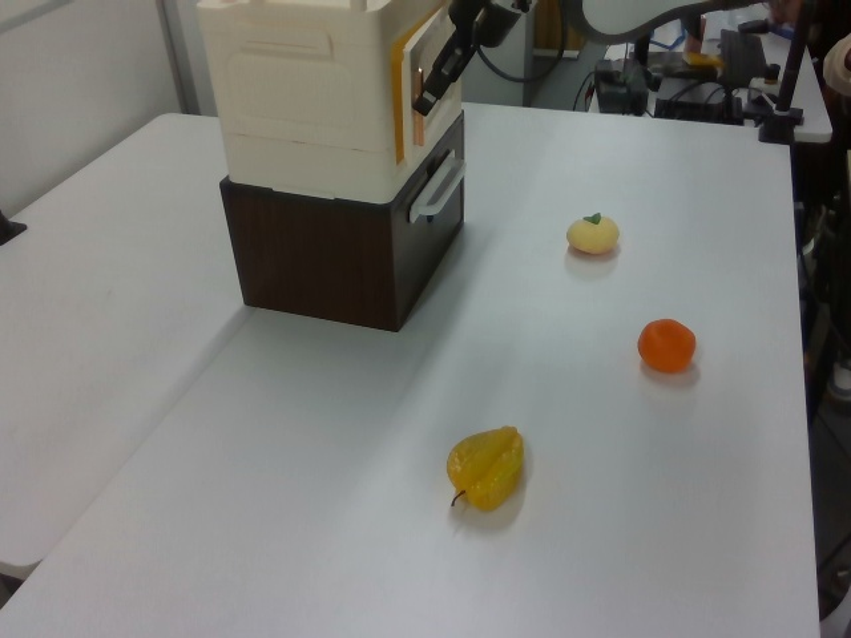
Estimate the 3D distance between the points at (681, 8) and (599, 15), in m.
0.08
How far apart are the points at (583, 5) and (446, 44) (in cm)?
21.5
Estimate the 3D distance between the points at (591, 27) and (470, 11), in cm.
16.7
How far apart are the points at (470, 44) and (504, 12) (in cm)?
5.2
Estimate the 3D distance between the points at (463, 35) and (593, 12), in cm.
18.7
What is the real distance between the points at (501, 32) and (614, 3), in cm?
18.0
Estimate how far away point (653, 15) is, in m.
0.79
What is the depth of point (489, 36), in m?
0.93
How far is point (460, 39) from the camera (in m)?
0.93
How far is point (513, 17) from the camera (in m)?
0.92
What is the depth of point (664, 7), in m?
0.78
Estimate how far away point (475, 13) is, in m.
0.91
